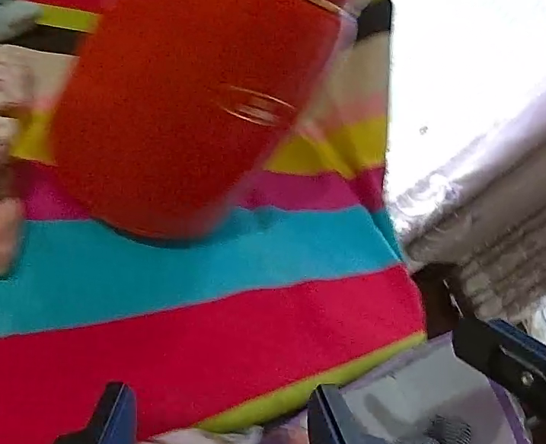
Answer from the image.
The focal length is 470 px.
- proximity winner the striped cloth at [150, 362] vs the red flask at [218, 48]: The red flask
- range point [321, 44] to the red flask at [218, 48]: 0.051 m
- point [131, 231] depth: 0.255 m
- excess range of point [384, 426] relative to point [321, 44]: 0.237 m
- point [384, 426] → point [243, 4] length: 0.422 m
- point [530, 225] distance from lens: 1.597 m
- point [484, 386] range from camera: 0.434 m
- distance from the striped cloth at [150, 362] to point [228, 442]: 0.058 m
